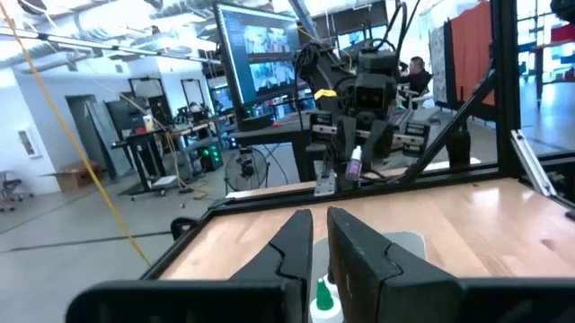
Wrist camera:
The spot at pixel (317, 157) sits 114 centimetres from the camera.
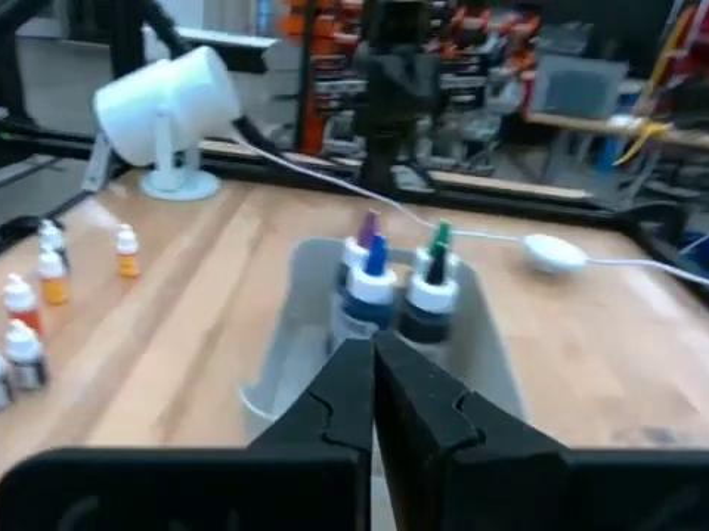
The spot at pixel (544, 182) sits 250 centimetres from the camera.
